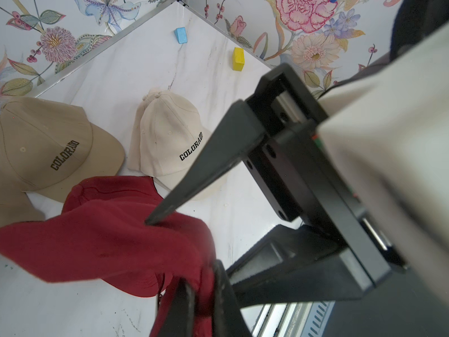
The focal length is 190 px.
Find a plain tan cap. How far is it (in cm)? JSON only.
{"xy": [55, 150], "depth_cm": 36.2}
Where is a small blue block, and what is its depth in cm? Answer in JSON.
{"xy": [181, 31], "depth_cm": 59.5}
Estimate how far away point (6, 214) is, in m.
0.327
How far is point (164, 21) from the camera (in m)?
0.629
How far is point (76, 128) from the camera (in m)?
0.420
